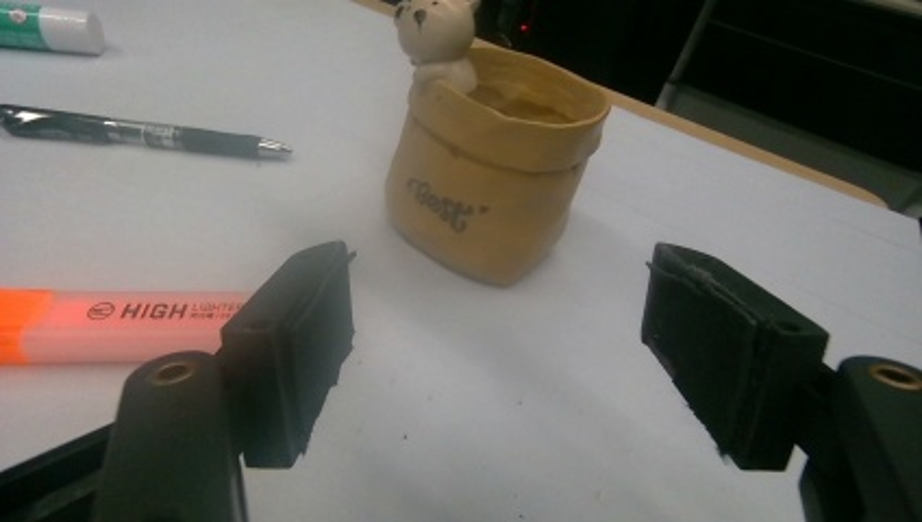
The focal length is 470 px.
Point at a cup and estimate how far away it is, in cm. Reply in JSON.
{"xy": [494, 181], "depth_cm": 17.8}
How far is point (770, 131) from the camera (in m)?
1.469
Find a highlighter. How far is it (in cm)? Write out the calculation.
Position in the image: (118, 322)
Opposite edges: (125, 292), (125, 362)
Apparent span = 362 - 292 = 70 px
True span ≈ 2.3 cm
Depth = focal length * true span / apparent span = 470 * 2.3 / 70 = 15.4 cm
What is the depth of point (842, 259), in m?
0.274
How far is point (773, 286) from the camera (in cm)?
24.3
